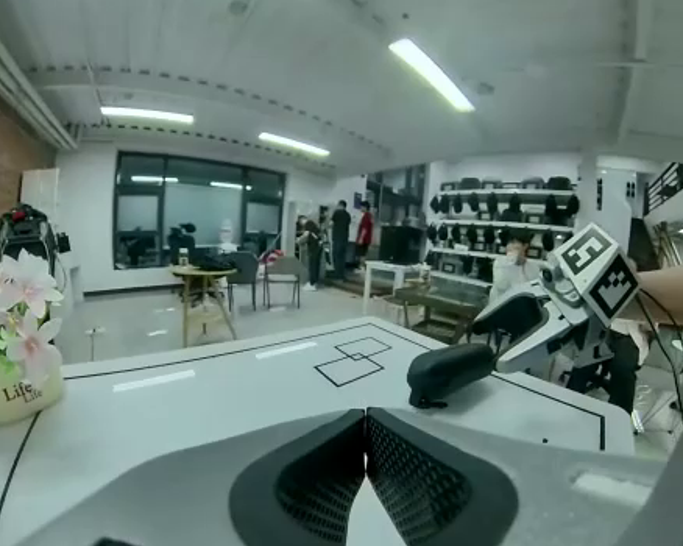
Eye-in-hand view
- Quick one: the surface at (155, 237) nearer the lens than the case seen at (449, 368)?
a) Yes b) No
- b) No
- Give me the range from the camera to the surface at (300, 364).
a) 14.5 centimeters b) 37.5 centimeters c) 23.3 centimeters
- b) 37.5 centimeters
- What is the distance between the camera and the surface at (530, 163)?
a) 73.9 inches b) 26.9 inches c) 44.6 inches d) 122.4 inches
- d) 122.4 inches
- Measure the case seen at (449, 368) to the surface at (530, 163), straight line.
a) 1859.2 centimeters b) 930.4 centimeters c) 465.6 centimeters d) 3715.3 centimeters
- c) 465.6 centimeters
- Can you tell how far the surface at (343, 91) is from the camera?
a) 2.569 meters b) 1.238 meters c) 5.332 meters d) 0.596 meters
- a) 2.569 meters
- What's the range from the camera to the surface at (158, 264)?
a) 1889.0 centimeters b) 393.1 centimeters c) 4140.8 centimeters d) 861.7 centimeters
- b) 393.1 centimeters
